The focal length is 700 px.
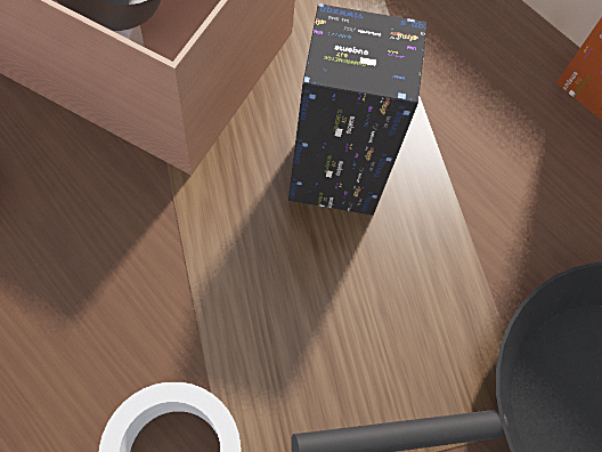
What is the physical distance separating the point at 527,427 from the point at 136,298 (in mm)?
355

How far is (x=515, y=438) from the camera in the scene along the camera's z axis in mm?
568

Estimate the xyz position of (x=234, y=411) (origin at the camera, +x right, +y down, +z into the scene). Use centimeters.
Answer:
(-5.6, 15.5, 58.3)

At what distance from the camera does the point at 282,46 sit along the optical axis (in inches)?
28.92

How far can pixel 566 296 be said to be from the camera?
62.3cm

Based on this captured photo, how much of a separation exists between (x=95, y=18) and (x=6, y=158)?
6.22 inches

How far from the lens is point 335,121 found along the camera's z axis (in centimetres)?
52.7

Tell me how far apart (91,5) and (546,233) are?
474 mm

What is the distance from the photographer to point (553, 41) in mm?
765

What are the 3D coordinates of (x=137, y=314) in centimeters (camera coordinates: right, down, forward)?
(-14.4, 7.8, 61.1)

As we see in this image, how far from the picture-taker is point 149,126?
621mm

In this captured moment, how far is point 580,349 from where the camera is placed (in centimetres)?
62.2

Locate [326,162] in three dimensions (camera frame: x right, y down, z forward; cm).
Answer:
(2.1, -5.3, 58.6)

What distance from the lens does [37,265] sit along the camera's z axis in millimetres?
622

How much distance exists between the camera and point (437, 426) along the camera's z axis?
0.536 meters
